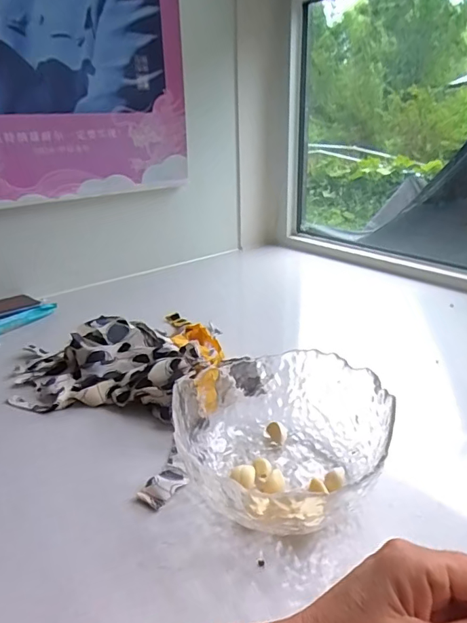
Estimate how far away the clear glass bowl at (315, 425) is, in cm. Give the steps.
Opposite edges: (174, 439), (391, 439)
Actual span ≈ 20.2 cm
Span in the image = 391 - 174 = 217 px
Focal length ≈ 470 px
Depth = focal length * actual span / span in the image = 470 * 20.2 / 217 = 43.8 cm
